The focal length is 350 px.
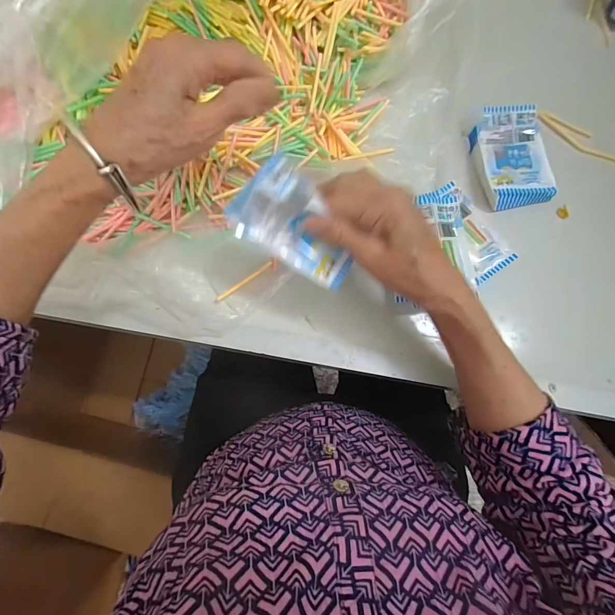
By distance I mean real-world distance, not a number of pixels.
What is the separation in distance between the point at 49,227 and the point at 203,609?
216mm

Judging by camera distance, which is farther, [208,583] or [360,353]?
[360,353]

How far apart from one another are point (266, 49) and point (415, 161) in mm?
200

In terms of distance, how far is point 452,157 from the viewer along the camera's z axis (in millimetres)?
379

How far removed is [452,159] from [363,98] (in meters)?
0.120

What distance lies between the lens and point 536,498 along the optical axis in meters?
0.271

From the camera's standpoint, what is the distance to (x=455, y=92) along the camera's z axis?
40.0 centimetres

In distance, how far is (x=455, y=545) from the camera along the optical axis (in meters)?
0.239

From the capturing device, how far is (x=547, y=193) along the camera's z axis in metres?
0.368

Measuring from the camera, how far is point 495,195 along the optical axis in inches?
14.11

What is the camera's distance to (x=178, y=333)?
0.337 metres

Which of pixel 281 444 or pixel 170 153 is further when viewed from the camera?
pixel 281 444

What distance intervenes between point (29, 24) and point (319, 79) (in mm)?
257

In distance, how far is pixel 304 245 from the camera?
0.925ft

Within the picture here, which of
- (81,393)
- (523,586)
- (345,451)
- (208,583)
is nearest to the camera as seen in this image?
(208,583)

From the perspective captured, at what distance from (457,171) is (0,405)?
1.444 feet

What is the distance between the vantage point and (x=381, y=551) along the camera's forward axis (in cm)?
23.0

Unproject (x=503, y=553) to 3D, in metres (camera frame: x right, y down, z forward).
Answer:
(0.136, 0.170, 0.245)

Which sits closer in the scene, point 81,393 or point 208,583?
point 208,583

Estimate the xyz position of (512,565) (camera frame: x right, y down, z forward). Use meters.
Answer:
(0.141, 0.177, 0.243)

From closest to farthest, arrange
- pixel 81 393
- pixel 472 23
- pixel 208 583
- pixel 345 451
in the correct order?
pixel 208 583 < pixel 345 451 < pixel 472 23 < pixel 81 393

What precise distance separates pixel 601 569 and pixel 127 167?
370mm

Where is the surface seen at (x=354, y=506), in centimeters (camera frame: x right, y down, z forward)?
(3.4, 14.3, 25.5)
